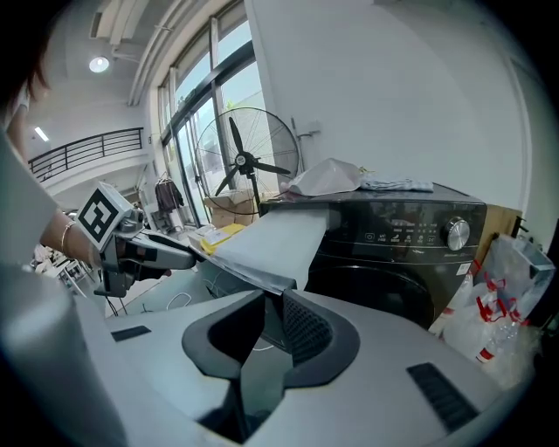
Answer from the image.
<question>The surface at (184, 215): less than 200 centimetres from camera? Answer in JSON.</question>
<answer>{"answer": false}</answer>
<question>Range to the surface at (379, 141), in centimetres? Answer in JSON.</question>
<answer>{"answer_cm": 63.9}</answer>
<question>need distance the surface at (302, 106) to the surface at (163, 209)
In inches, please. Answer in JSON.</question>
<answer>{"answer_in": 126.8}</answer>
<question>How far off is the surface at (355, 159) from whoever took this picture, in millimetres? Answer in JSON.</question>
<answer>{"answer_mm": 765}</answer>
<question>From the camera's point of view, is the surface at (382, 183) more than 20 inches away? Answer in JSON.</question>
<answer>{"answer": false}</answer>
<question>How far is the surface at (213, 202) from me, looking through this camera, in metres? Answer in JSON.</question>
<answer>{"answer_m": 1.327}</answer>
